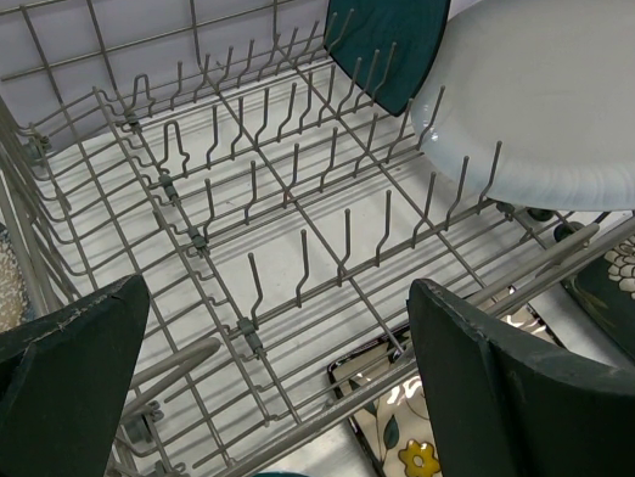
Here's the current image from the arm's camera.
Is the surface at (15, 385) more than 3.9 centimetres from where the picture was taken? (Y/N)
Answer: Y
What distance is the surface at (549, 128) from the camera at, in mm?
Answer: 431 millimetres
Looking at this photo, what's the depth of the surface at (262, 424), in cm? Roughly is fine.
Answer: 39 centimetres
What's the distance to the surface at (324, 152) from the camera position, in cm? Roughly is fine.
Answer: 57 centimetres
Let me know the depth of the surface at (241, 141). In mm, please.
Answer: 573 millimetres
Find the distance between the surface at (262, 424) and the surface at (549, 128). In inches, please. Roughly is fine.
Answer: 14 inches
